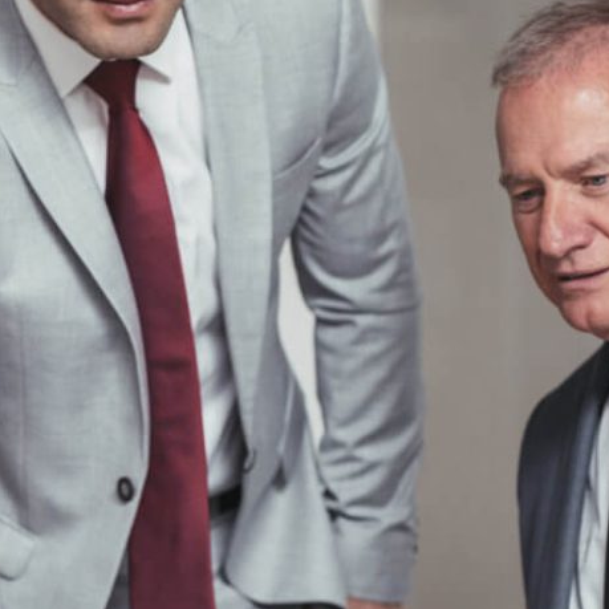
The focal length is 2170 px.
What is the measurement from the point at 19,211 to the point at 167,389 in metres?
0.27

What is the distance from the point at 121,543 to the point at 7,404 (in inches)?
8.3

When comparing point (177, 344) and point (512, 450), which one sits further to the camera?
point (512, 450)

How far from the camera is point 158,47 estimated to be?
2451mm

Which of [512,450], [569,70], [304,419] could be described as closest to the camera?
[569,70]

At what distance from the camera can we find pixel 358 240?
279 centimetres

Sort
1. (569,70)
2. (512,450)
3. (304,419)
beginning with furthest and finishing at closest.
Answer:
(512,450), (304,419), (569,70)

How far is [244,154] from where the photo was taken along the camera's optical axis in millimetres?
2584

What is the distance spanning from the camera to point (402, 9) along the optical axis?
3699mm

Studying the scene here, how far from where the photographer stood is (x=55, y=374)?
98.7 inches

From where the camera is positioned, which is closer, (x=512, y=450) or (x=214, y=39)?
(x=214, y=39)

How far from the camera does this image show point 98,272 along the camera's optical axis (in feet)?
8.11

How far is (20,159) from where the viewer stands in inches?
97.1

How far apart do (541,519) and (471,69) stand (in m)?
1.31

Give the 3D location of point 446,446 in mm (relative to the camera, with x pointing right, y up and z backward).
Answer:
(238, -238, -3647)

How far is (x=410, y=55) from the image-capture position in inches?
145

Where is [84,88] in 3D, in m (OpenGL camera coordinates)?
(-0.26, 0.25, -2.54)

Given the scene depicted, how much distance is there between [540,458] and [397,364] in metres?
0.36

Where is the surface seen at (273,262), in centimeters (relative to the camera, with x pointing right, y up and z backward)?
(-4, 5, -263)

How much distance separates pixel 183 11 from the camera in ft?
8.59

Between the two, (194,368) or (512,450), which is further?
(512,450)

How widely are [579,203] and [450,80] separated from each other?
137 centimetres
